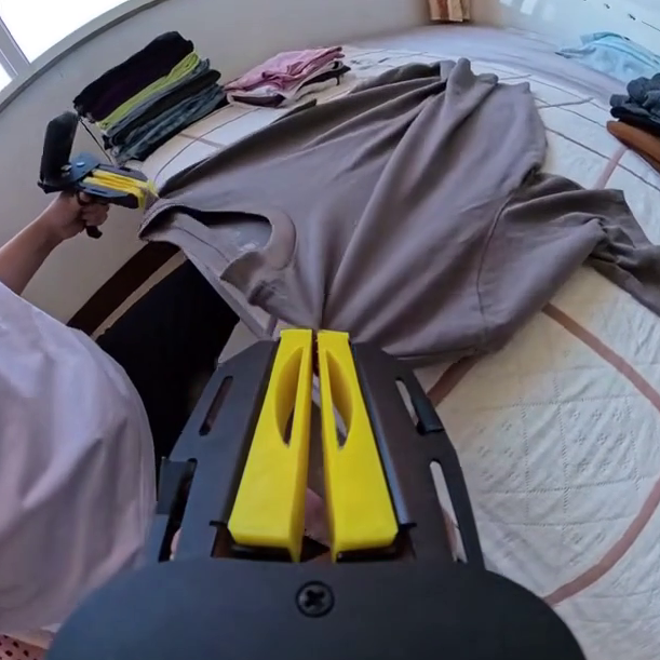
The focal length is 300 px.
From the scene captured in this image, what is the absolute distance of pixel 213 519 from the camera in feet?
0.181

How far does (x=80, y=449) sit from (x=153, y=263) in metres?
1.445

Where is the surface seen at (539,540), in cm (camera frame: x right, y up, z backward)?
(15.3, -14.3, -15.1)

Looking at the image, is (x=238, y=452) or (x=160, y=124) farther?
(x=160, y=124)

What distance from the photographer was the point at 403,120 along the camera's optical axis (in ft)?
1.344

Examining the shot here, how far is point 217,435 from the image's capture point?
7.5 cm

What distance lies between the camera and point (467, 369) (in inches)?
8.78

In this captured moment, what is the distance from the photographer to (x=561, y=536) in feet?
0.470

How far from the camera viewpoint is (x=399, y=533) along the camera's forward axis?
5.6 centimetres

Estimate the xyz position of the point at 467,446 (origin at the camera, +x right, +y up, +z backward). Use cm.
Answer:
(10.2, -8.3, -19.8)

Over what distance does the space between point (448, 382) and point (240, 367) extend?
17.9 centimetres

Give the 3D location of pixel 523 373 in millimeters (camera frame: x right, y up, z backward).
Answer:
(148, -29, -204)

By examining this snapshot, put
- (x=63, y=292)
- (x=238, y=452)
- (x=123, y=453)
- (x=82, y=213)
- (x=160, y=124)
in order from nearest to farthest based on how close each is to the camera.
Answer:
(x=238, y=452)
(x=123, y=453)
(x=82, y=213)
(x=160, y=124)
(x=63, y=292)

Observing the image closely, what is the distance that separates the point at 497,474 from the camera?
0.182m

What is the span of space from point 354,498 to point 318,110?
0.565m

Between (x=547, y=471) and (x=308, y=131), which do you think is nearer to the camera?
(x=547, y=471)

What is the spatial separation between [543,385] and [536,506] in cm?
8.9

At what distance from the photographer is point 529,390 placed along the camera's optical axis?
196mm

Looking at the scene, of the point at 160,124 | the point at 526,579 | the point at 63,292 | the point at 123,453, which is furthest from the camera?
the point at 63,292

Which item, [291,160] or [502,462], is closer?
[502,462]

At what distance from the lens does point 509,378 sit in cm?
20.6

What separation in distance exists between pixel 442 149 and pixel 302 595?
425 millimetres

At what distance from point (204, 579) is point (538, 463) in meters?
0.222
